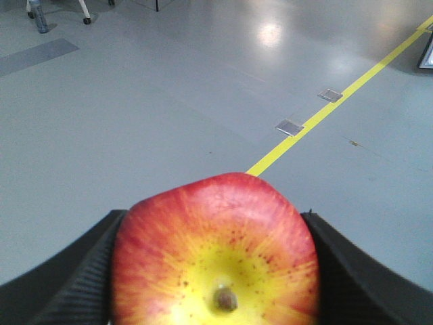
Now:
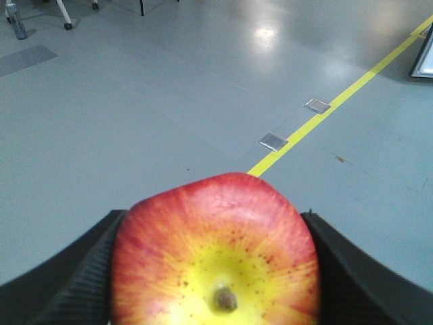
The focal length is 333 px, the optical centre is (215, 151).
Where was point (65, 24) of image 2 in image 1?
[84, 19]
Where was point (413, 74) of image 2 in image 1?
[421, 66]
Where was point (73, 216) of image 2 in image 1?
[105, 193]
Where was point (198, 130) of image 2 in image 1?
[217, 117]
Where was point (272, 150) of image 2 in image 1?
[288, 135]
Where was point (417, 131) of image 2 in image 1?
[426, 118]
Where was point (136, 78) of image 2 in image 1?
[154, 69]
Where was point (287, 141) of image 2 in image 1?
[302, 127]
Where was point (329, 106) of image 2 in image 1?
[341, 95]
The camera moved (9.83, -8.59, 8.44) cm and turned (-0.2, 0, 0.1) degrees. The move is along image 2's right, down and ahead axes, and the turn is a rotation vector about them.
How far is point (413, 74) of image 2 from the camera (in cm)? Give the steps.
Same point in image 1: (421, 66)
Lens distortion: small
With the camera's turn undone = (421, 66) rotated by (0.2, 0, -0.1) degrees = (421, 64)
Parallax in y = 64 - 74 = -10 px
Pixels from centre = 64 - 151 = -87 px
Depth = (focal length * move down - pixels from centre * move ahead) / parallax = (333 * (-8.59) - (-87) * 8.44) / (-10) = (-2860.47 - (-734.28)) / (-10) = -2126.19 / (-10) = 212.6 cm
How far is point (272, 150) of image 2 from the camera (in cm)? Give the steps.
Same point in image 1: (288, 135)
Lens distortion: small
With the camera's turn undone = (288, 135) rotated by (0.2, 0, -0.1) degrees = (288, 134)
Parallax in x = 288 - 272 = 16 px
Pixels from centre = 288 - 215 = 73 px
Depth = (focal length * move right - pixels from centre * move ahead) / parallax = (333 * 9.83 - 73 * 8.44) / 16 = (3273.39 - 616.12) / 16 = 2657.27 / 16 = 166.1 cm
